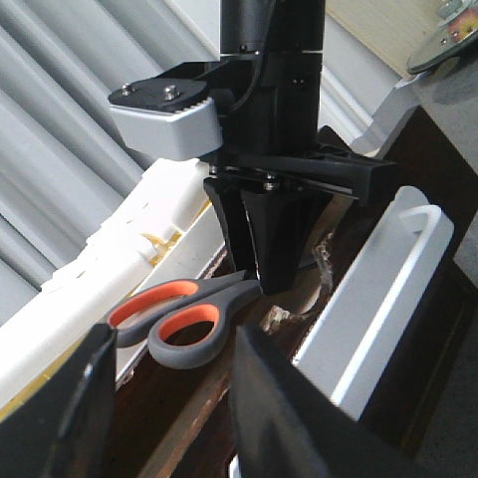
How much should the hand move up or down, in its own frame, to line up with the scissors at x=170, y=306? 6.5 centimeters down
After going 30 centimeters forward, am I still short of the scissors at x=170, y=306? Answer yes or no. no
